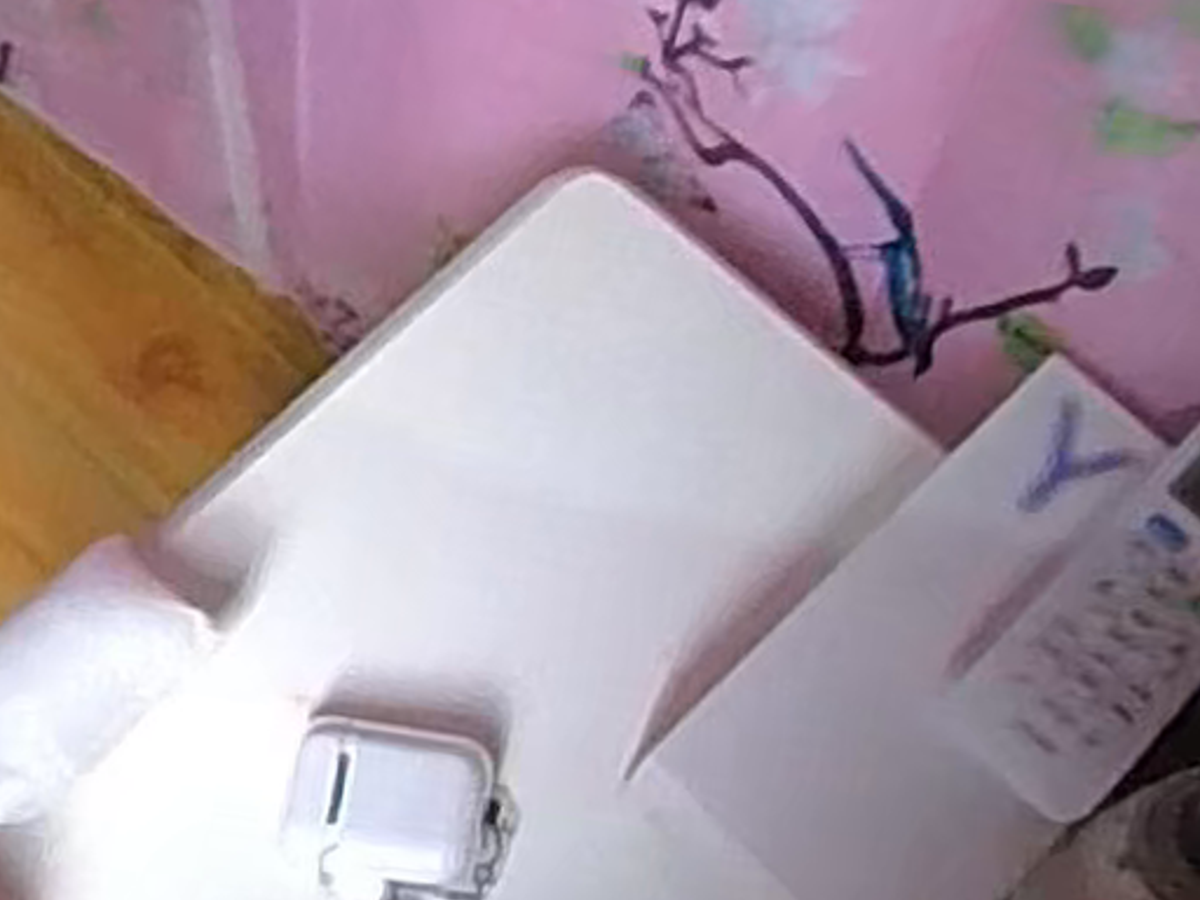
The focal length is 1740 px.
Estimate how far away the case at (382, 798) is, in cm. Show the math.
Edges: (285, 796), (510, 831)
Real size ≈ 6.8 cm
Size in the image = sqrt((510 - 285)^2 + (831 - 796)^2) = 228 px
Depth = focal length * real size / size in the image = 1740 * 6.8 / 228 = 51.9 cm
